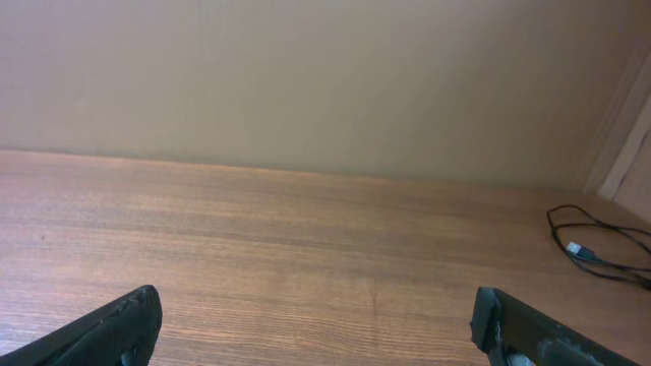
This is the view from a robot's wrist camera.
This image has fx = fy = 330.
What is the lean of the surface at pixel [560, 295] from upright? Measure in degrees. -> 90
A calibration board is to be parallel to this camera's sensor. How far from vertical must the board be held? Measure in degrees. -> 26
